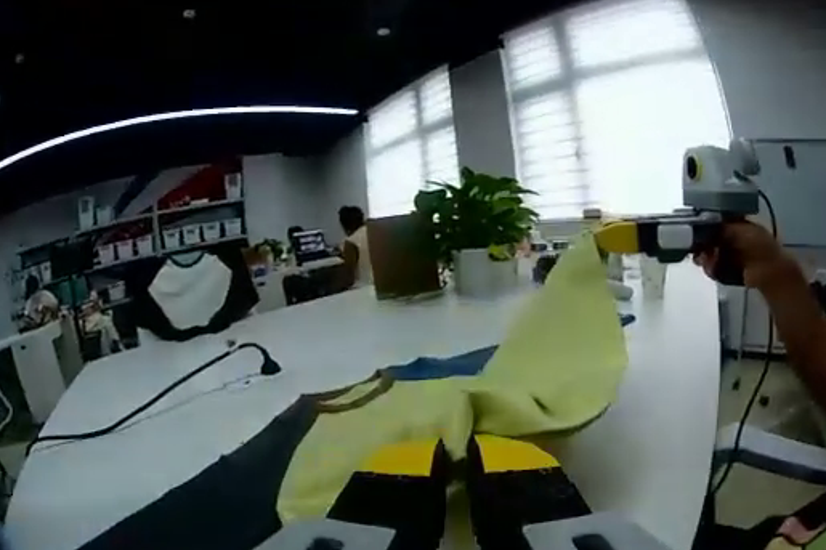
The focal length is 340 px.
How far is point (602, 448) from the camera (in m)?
0.259
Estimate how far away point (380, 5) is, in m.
1.936
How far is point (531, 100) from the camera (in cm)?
244.6
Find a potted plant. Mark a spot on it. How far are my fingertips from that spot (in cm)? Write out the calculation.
Where the fingertips would meet: at (454, 416), depth ≈ 12.4 cm
Potted plant: at (475, 222), depth ≈ 94.8 cm
Ahead = object depth - fingertip depth = 94.8 - 12.4 = 82.4 cm
Right of the fingertips ≈ 4.3 cm
Down from the fingertips ≈ -23.3 cm
Distance = √(ahead² + right² + down²) = √(82.4² + 4.3² + (-23.3)²) = 85.7 cm
